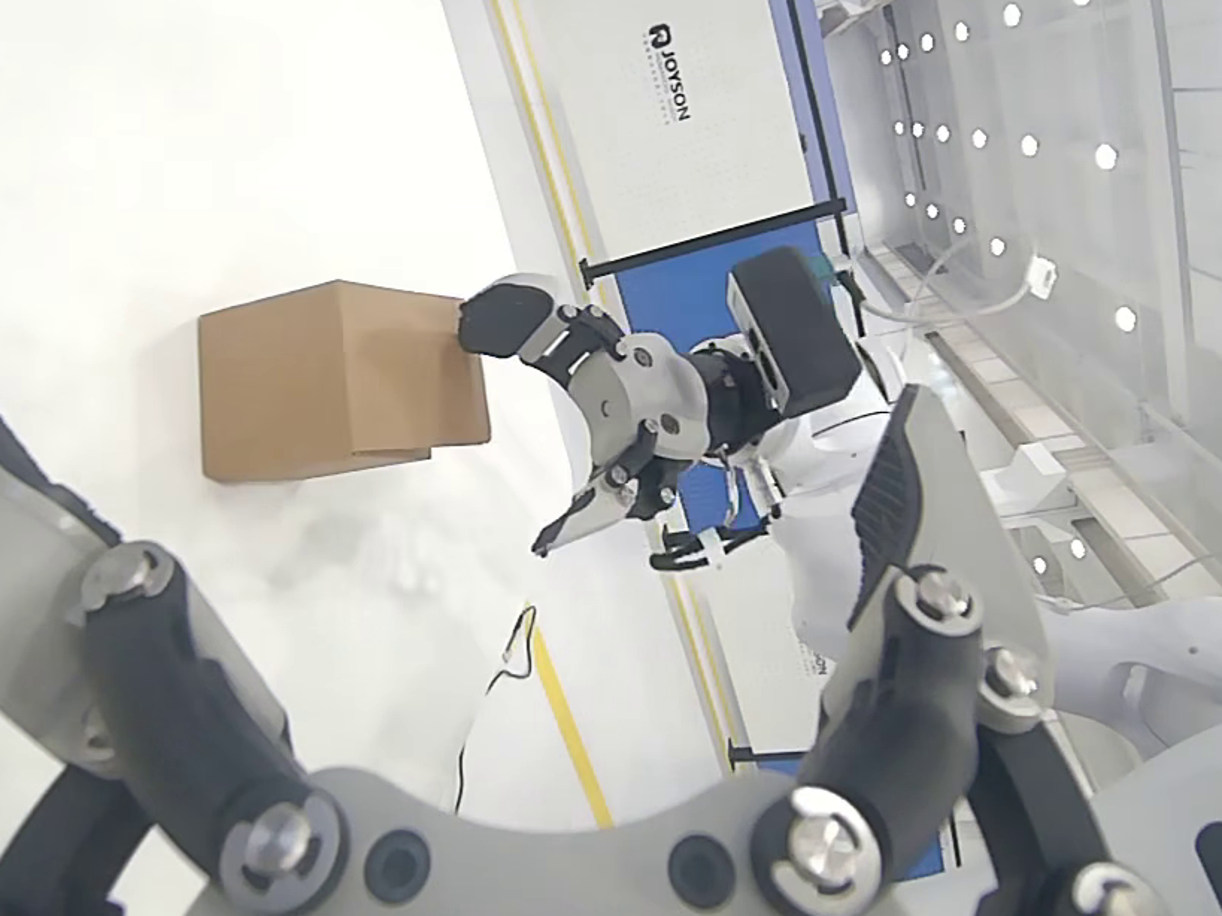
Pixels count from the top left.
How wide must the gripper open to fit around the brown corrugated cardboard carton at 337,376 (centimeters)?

Close to 8.2 cm.

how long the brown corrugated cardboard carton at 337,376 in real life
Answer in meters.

It's 0.133 m long.

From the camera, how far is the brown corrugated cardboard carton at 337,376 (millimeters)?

It's roughly 311 mm from the lens.

